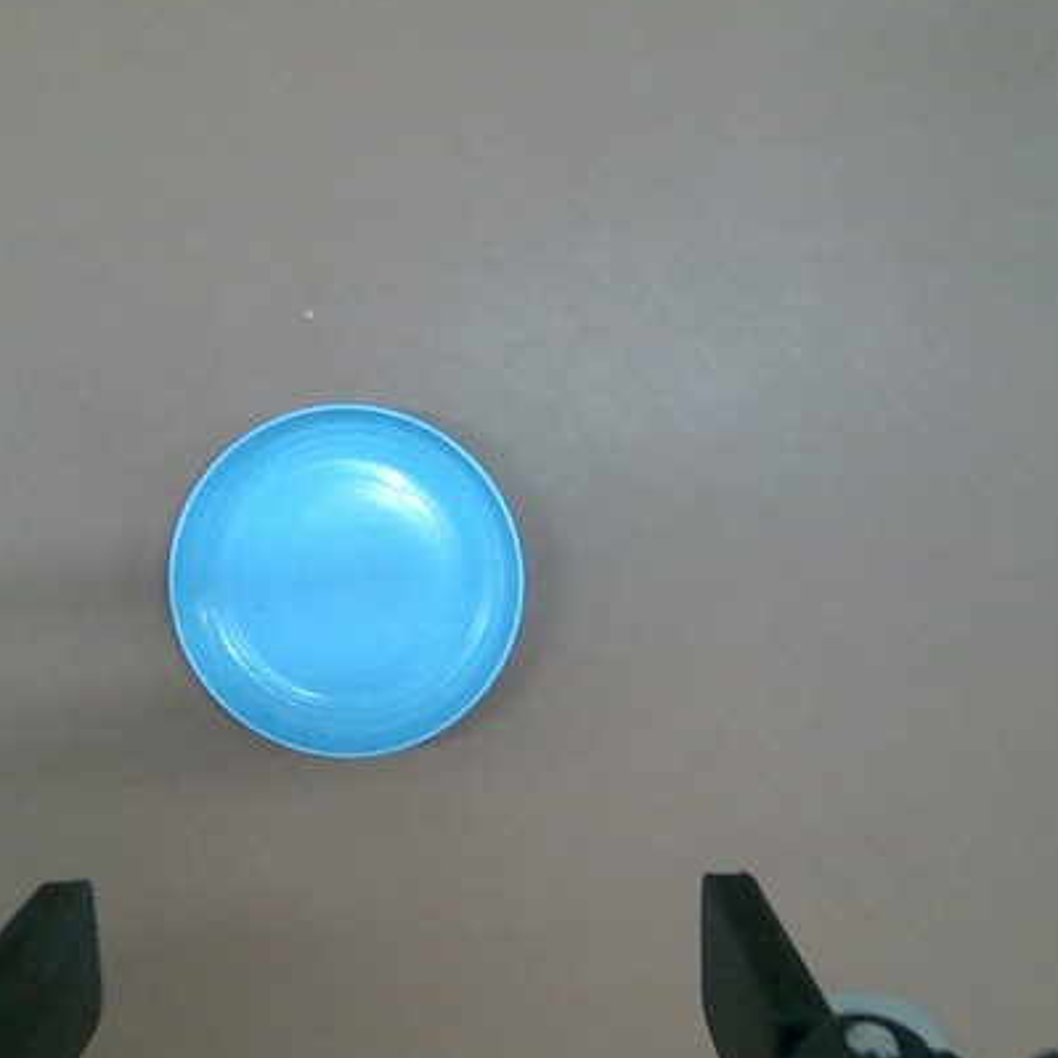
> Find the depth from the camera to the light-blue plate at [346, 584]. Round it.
around 59 centimetres
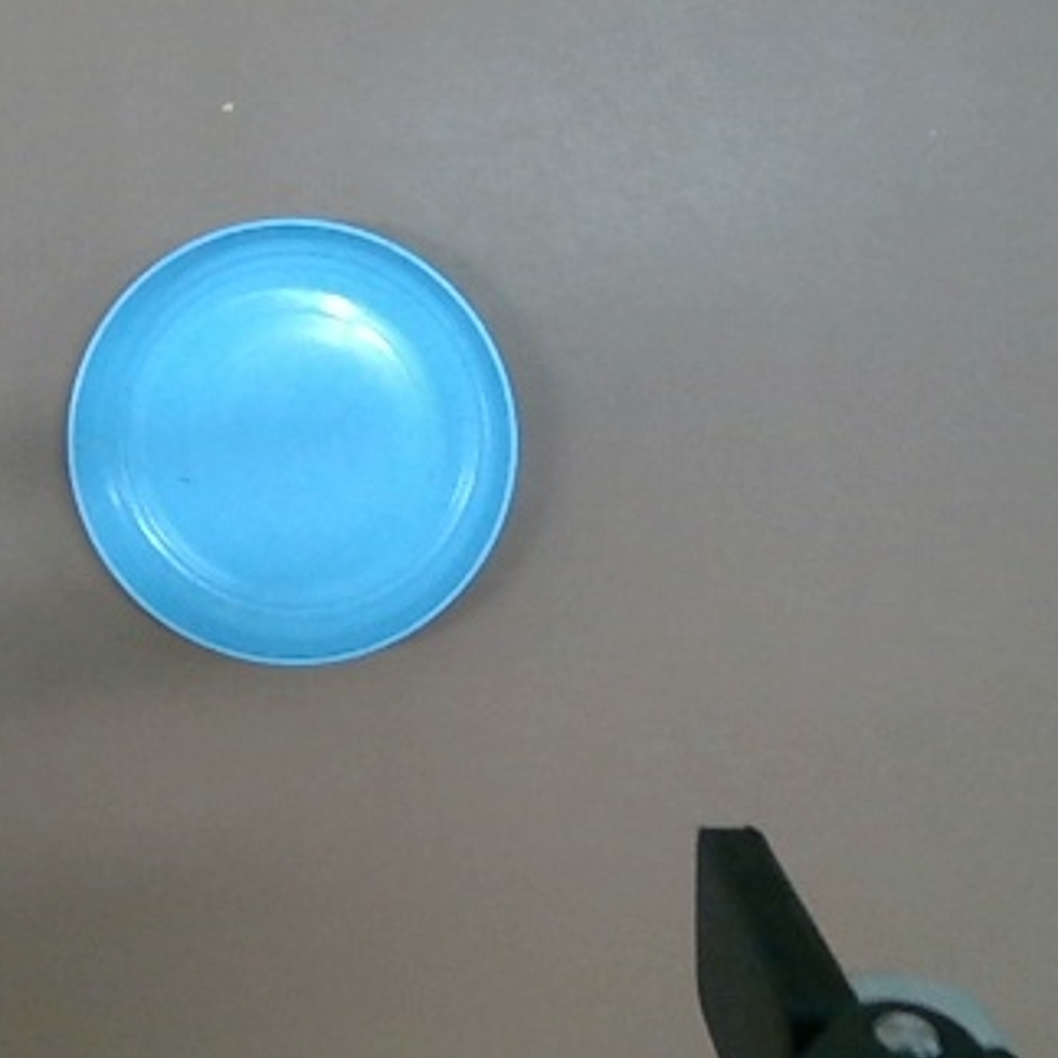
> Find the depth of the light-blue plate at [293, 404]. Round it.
around 57 centimetres
